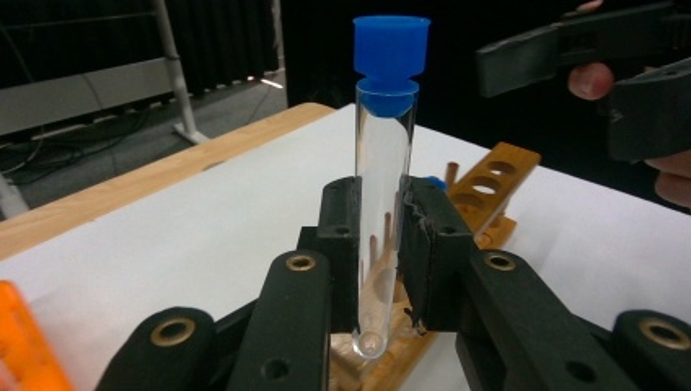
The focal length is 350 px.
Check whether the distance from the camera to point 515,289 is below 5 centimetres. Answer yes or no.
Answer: No.
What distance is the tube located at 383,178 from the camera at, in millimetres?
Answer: About 76 millimetres.
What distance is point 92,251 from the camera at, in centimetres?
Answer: About 30.4 centimetres.
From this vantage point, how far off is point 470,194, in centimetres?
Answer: About 24.1 centimetres.
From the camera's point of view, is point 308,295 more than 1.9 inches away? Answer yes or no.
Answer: Yes.
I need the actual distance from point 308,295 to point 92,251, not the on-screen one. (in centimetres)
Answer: About 32.3 centimetres.
